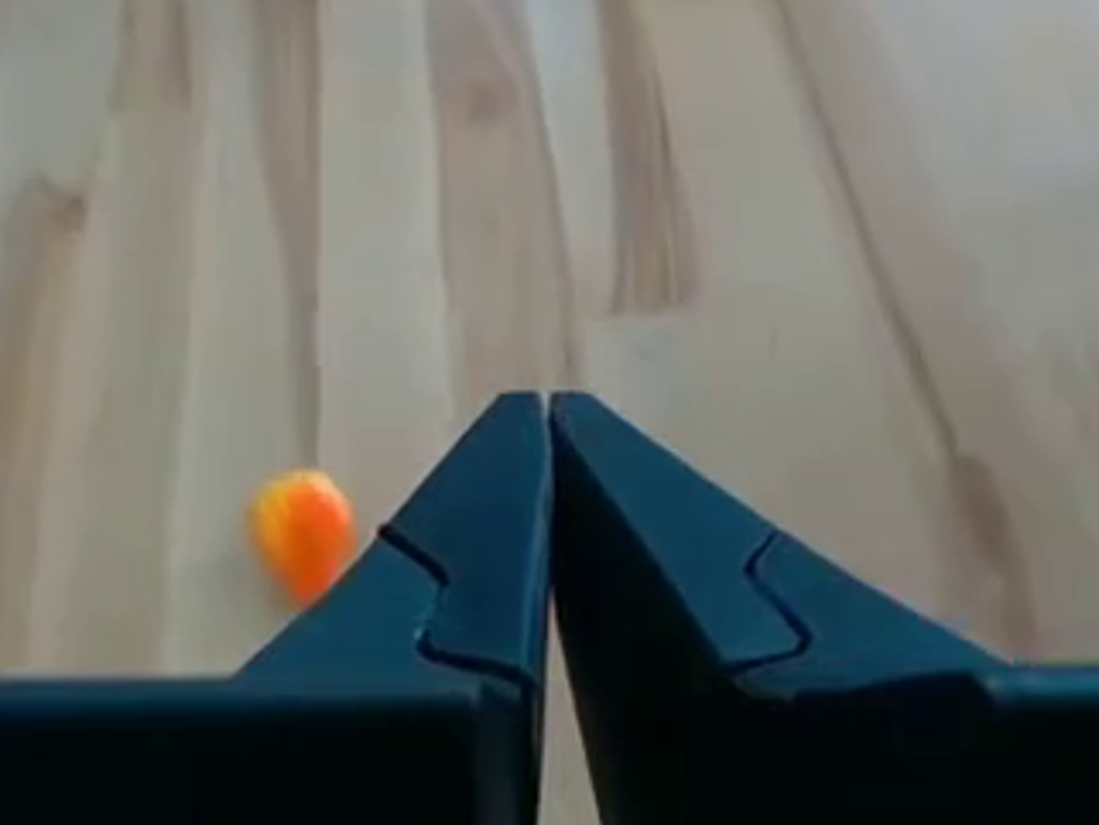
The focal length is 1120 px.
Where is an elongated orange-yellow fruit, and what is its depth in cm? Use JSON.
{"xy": [302, 508], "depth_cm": 31.4}
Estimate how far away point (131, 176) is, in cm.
43.4
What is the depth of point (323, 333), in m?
0.379
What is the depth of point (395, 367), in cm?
36.7
